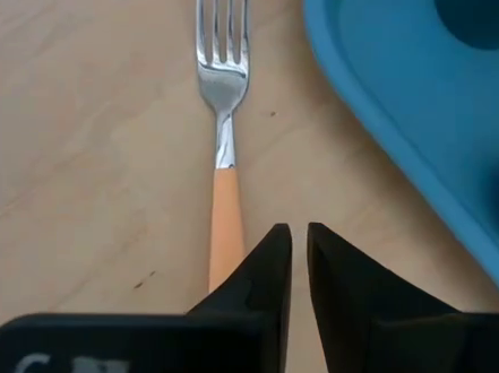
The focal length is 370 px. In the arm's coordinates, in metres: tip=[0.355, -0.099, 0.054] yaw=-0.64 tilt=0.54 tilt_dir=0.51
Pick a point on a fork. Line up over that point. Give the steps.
Fork: pixel (223, 140)
Going straight down, the gripper lands at: (251, 237)
Offset right in the picture ≈ -0.013 m
Offset up in the picture ≈ 0.043 m
Picture right, in the arm's axes = (cos(yaw), sin(yaw)) = (cos(-0.64), sin(-0.64)) = (0.802, -0.597)
Picture up, in the arm's axes = (-sin(yaw), cos(yaw)) = (0.597, 0.802)
Move = offset right · picture right + offset up · picture up = -0.013 · (0.802, -0.597) + 0.043 · (0.597, 0.802) = (0.015, 0.042) m
Target = tip + move = (0.355, -0.099) + (0.015, 0.042) = (0.370, -0.057) m
Length of the move = √(0.015² + 0.042²) = 0.045 m
Lined up before the move (within 0.02 m)? 0.045 ≥ 0.02, so no
